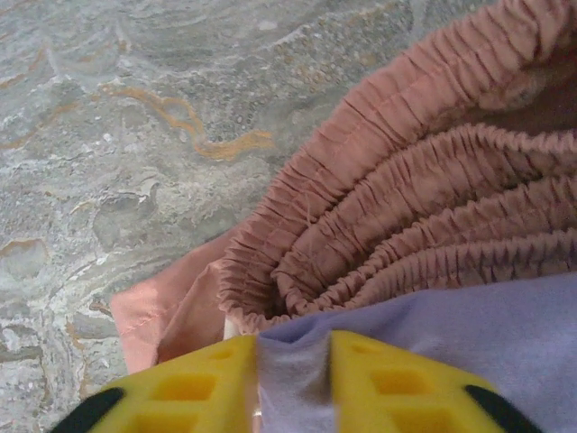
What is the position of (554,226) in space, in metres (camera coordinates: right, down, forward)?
(0.074, 0.003, 0.098)

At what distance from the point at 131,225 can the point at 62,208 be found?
1.23 inches

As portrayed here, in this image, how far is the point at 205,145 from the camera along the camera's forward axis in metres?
0.147

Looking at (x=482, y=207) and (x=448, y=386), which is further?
(x=482, y=207)

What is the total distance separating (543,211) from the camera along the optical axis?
9.8 cm

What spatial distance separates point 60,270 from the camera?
0.156 metres

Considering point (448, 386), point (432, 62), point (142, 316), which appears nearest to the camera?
point (448, 386)

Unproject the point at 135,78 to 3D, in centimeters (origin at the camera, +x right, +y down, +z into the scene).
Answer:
(-6.4, -5.7, 14.5)

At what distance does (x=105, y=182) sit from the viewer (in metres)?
0.150

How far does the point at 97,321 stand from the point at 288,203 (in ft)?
0.368

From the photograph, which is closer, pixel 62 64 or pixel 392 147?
pixel 392 147

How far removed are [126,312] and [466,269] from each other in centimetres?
12.0

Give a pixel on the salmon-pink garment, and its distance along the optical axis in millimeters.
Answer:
(397, 199), 106 millimeters

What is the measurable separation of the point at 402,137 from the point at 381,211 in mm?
23

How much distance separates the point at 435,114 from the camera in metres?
0.099

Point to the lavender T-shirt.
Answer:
(469, 326)

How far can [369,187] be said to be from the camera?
10.6 cm

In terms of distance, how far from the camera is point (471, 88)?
9.5 centimetres

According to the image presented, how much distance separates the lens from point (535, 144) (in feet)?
0.306
